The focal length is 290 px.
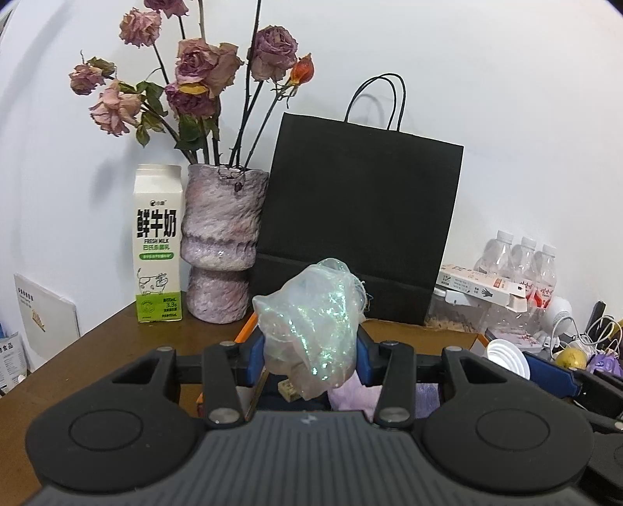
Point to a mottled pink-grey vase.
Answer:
(222, 241)

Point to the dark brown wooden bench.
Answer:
(97, 350)

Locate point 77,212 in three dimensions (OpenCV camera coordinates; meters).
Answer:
(-0.576, -0.117, 0.541)

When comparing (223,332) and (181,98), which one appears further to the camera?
(223,332)

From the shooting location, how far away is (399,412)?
61 mm

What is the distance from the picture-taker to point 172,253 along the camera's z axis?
0.381 metres

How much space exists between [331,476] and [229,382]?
4.3 cm

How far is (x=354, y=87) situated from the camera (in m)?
0.427

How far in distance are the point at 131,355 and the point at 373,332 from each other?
32.7 centimetres

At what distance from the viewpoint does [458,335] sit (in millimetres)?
378

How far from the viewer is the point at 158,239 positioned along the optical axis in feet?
1.196

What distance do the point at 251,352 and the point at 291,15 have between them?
569 mm

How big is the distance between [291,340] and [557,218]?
607 millimetres

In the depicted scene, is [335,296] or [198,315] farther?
[198,315]

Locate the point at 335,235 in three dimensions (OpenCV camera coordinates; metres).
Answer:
(0.033, -0.032, 0.382)

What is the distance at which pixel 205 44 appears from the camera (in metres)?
0.238

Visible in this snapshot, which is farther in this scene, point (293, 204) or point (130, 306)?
point (130, 306)

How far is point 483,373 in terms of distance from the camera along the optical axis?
0.078 meters

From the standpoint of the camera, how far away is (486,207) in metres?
0.448
